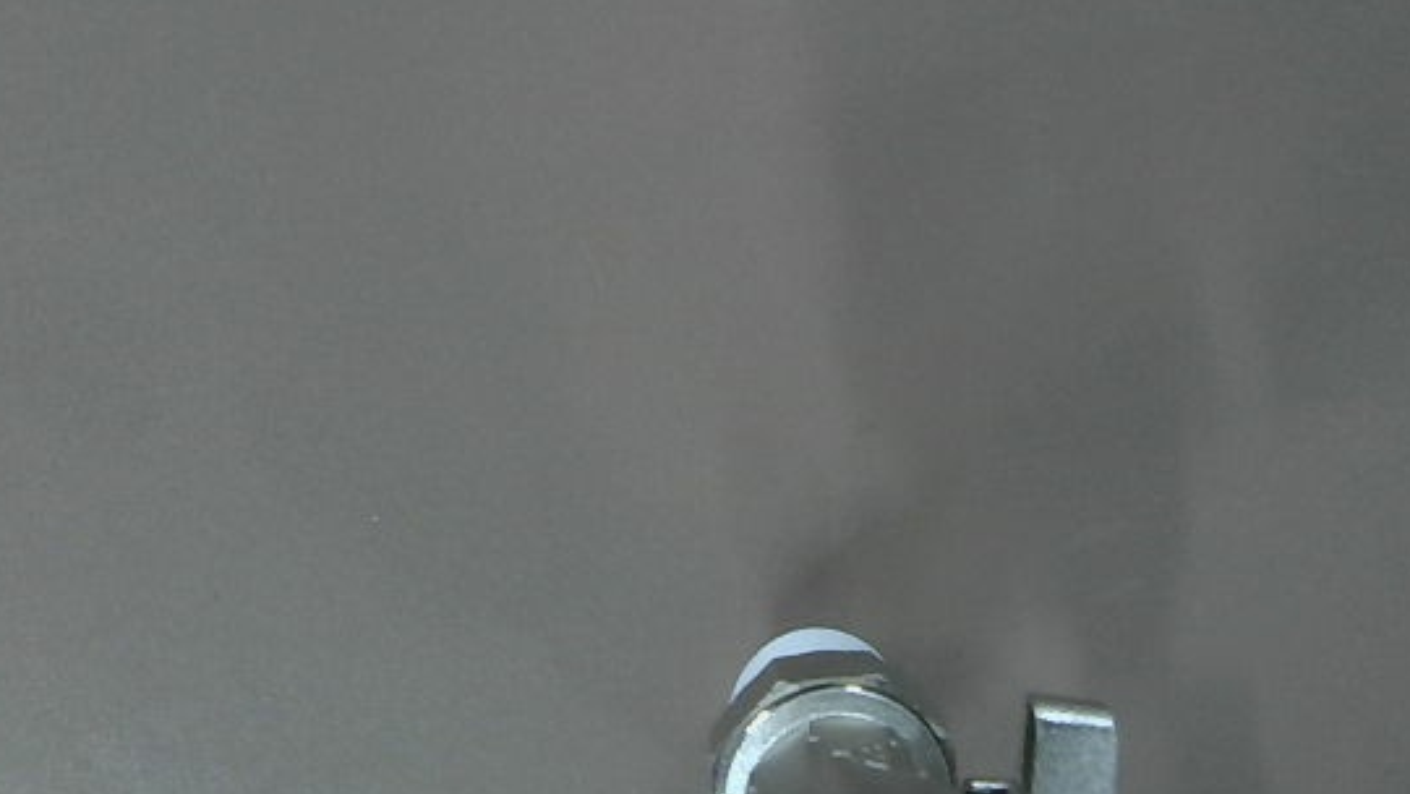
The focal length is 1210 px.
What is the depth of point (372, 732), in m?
0.232
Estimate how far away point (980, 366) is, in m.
0.232
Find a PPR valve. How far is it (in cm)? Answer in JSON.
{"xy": [836, 784], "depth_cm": 17.1}
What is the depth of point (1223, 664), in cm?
24.0
